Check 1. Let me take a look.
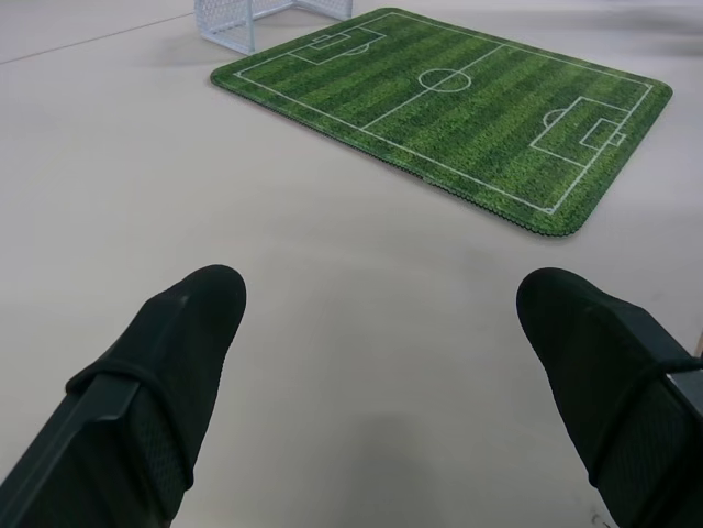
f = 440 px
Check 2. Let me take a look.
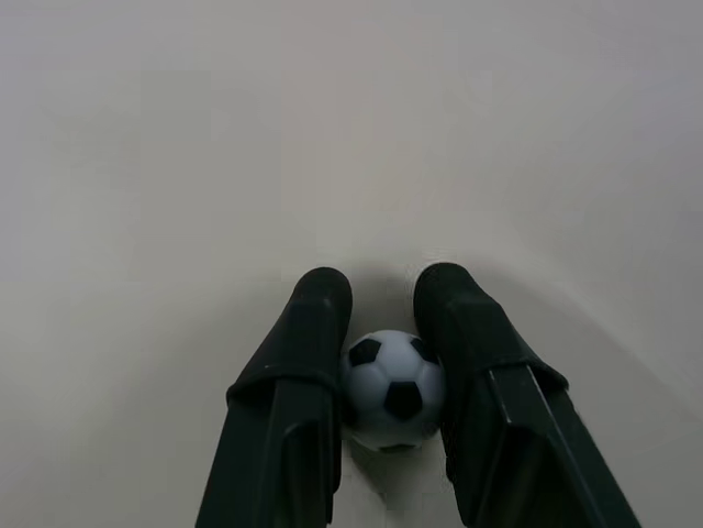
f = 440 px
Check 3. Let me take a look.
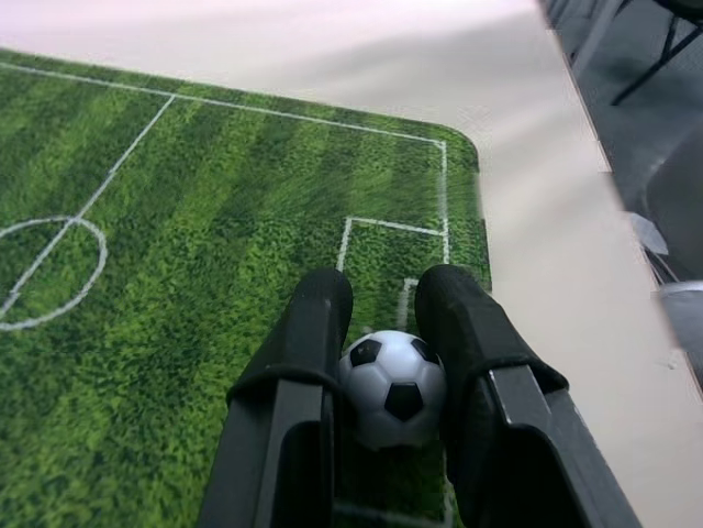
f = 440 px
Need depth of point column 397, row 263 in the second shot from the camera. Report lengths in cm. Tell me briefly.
Approximately 10.7 cm.
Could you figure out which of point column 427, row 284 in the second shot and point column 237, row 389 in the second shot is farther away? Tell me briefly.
point column 427, row 284 in the second shot
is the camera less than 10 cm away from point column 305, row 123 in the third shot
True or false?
false
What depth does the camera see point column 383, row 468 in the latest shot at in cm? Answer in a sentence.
Point column 383, row 468 in the latest shot sits about 8.0 cm away.
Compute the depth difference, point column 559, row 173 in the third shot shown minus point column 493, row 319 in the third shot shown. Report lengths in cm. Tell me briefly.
Around 8.0 cm, I think.
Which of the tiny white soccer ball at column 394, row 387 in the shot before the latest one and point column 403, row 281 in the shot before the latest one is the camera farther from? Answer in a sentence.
My answer is point column 403, row 281 in the shot before the latest one.
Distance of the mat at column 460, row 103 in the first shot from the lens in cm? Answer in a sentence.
Its depth is about 23.7 cm.
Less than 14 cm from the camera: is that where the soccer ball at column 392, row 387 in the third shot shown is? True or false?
true
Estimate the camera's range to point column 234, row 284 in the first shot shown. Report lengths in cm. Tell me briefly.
Looks like 9.8 cm.
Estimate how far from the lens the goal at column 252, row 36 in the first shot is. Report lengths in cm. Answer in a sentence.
Its depth is about 30.8 cm.
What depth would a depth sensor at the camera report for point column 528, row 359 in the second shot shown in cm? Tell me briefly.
About 6.3 cm from the camera.
